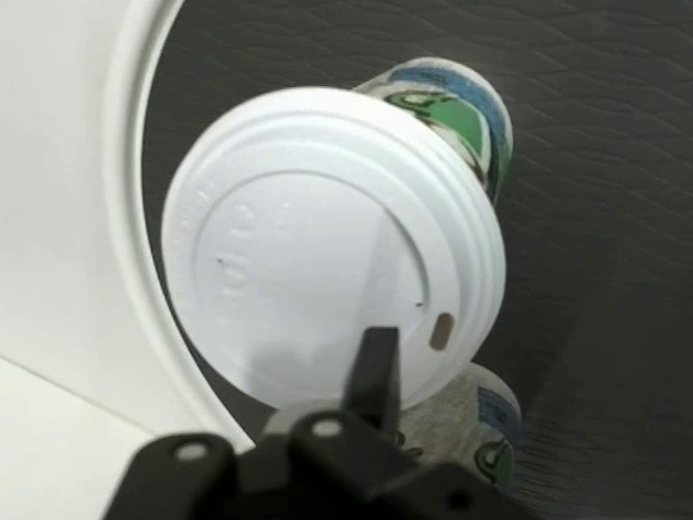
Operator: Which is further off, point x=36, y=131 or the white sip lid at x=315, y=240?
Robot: point x=36, y=131
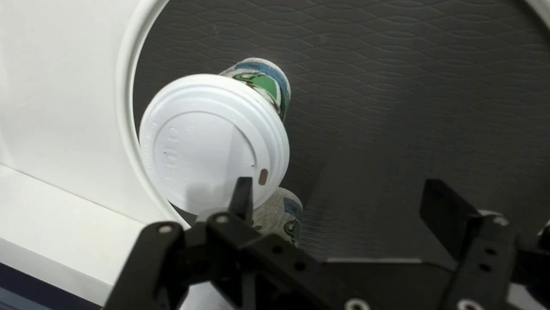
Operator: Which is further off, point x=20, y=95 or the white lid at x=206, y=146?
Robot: point x=20, y=95
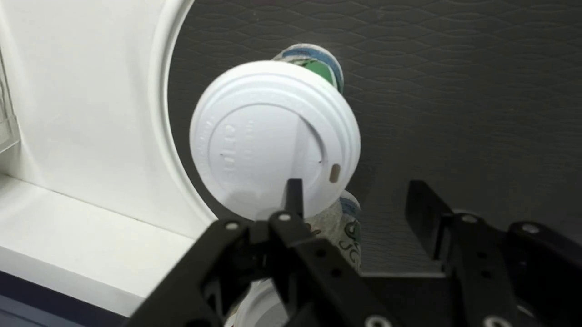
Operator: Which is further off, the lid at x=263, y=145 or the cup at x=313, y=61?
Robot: the cup
